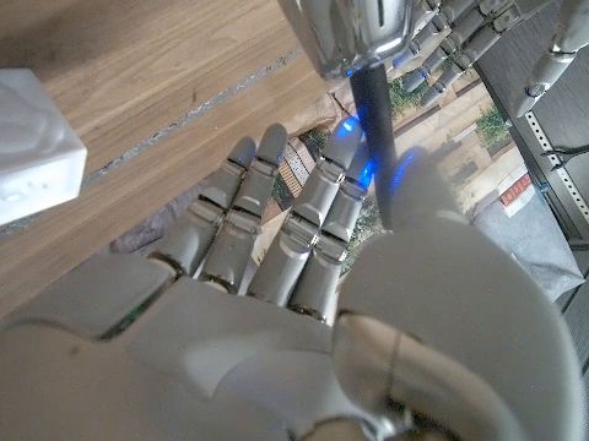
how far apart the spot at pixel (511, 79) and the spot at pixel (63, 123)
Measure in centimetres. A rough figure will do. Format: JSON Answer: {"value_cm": 202}
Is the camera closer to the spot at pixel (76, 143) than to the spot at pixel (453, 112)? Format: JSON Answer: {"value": true}
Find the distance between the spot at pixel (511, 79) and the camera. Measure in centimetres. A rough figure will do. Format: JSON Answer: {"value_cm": 156}
